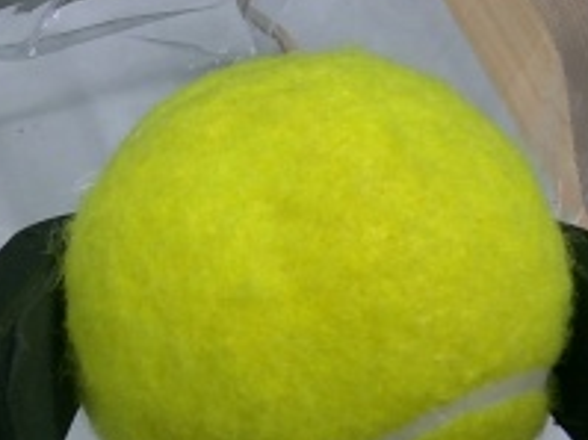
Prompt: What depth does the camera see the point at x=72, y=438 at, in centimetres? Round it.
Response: 27 cm.

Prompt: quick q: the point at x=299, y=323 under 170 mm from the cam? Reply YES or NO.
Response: YES.

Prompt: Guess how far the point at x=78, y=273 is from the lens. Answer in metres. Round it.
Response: 0.08 m.

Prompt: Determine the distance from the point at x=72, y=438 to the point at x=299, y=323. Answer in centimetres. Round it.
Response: 24 cm.

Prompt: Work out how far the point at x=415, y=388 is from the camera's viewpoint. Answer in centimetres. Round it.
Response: 7 cm.

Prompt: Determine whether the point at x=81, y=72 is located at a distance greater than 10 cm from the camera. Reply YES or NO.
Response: YES.

